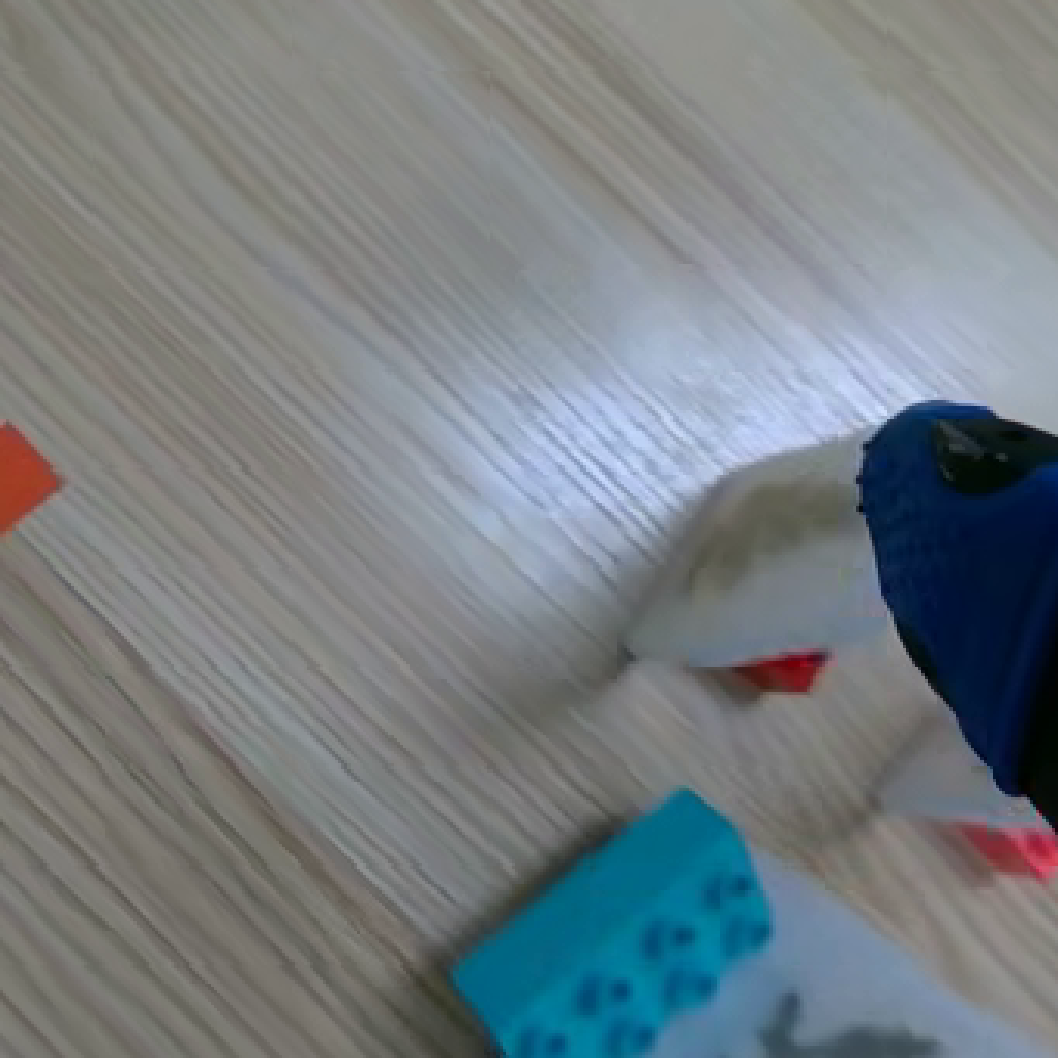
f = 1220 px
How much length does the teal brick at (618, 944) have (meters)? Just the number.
0.06
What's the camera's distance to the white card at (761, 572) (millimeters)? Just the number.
250
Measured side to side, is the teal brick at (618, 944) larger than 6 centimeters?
Nope
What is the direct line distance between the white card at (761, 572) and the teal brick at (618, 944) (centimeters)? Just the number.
8
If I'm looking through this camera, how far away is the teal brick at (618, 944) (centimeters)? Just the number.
24
